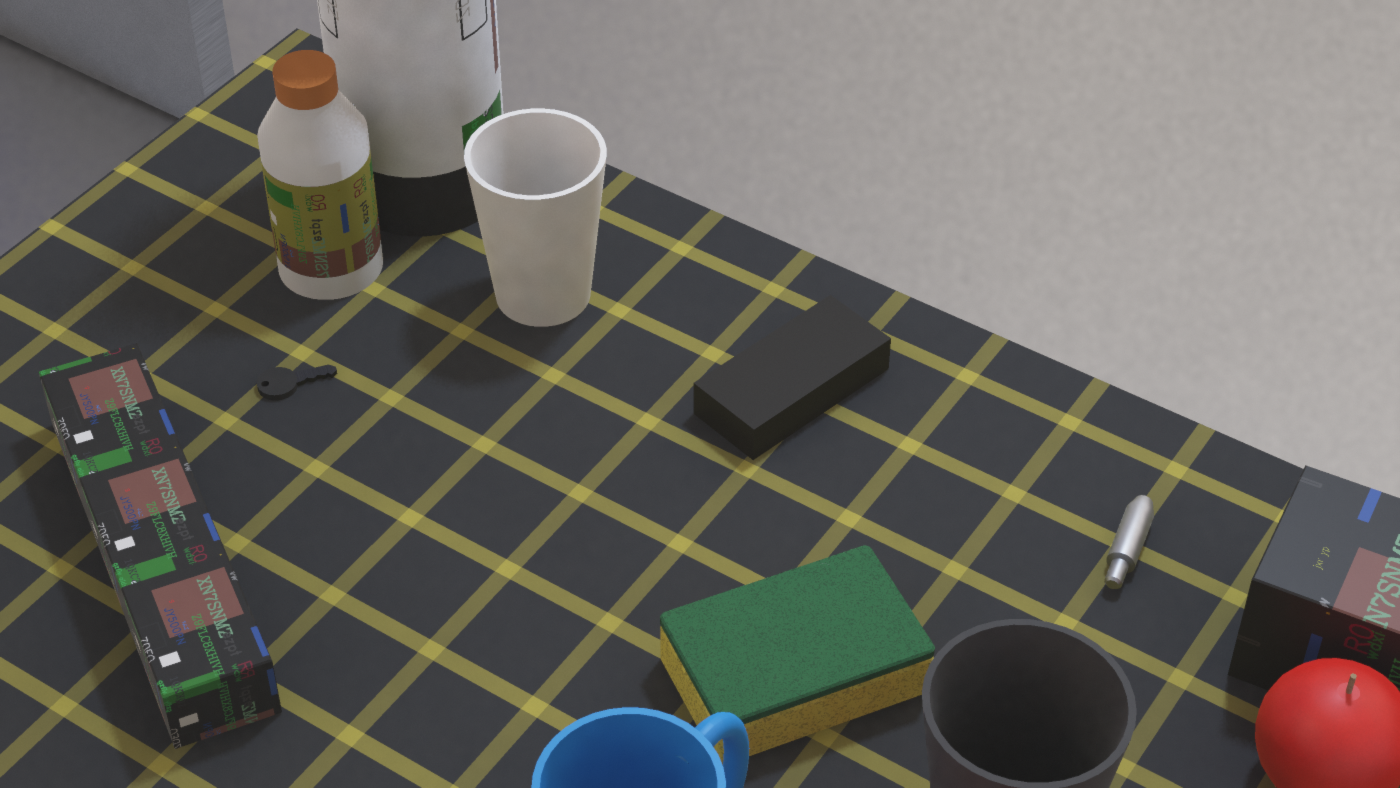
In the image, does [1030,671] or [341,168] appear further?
[341,168]

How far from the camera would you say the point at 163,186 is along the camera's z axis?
4.260 ft

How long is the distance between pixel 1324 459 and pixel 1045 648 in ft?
3.606

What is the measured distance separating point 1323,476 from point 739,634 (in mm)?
264

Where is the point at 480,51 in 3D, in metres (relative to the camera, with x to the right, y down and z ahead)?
(-0.109, -0.170, 1.212)

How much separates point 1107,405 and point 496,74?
348 mm

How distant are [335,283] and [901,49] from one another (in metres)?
1.251

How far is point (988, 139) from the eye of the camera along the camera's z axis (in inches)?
90.21

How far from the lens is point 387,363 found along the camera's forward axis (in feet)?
3.953

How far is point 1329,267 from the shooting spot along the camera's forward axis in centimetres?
216.8

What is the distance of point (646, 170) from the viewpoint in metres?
2.257

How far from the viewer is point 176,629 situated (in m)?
1.038

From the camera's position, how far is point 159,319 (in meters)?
1.226

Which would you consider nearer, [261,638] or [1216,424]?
[261,638]

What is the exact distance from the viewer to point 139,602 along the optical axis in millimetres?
1049

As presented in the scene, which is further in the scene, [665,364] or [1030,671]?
[665,364]

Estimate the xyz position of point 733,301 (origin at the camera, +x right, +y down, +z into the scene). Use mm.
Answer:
(17, -47, 1238)
